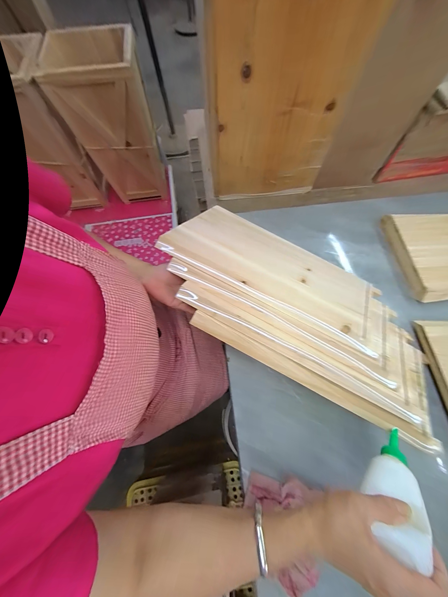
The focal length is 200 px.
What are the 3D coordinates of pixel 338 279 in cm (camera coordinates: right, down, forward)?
(24.3, -4.0, 42.1)

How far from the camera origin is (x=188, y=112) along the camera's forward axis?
847 mm

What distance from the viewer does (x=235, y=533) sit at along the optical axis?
0.244 meters

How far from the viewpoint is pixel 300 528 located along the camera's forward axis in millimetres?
236

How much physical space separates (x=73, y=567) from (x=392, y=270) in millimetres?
711

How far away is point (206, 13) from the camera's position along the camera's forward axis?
0.303 metres

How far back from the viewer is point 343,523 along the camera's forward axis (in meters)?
0.225

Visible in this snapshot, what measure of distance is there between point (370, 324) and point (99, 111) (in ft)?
3.036

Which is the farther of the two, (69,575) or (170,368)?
(170,368)

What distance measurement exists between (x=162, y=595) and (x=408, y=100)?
0.864 meters

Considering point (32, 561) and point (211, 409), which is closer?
point (32, 561)

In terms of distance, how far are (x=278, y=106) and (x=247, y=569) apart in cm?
73.6

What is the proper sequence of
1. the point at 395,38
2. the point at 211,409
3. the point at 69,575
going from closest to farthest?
the point at 69,575 < the point at 395,38 < the point at 211,409

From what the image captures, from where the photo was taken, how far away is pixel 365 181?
61.3 centimetres

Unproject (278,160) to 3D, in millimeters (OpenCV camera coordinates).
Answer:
(144, -363, 520)

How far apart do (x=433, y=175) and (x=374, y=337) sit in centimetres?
66.1

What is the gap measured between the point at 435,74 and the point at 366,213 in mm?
258

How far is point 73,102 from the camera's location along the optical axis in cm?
56.9

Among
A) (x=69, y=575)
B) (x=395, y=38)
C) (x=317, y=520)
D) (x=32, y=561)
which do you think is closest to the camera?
(x=32, y=561)

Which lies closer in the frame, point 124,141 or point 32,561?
point 32,561

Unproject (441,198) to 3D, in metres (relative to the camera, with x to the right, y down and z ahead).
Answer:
(0.640, -0.294, 0.584)

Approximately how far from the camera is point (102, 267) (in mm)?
258

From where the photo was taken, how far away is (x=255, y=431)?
0.391m
